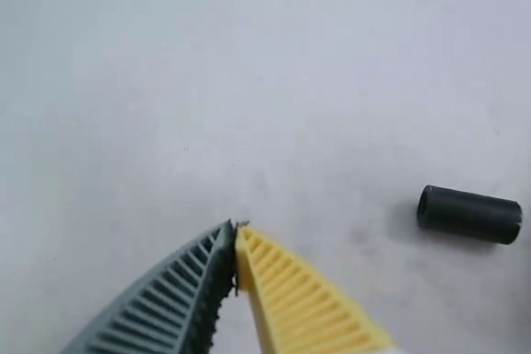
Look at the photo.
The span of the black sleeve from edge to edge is 0.017m.
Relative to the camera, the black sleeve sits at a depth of 0.160m.
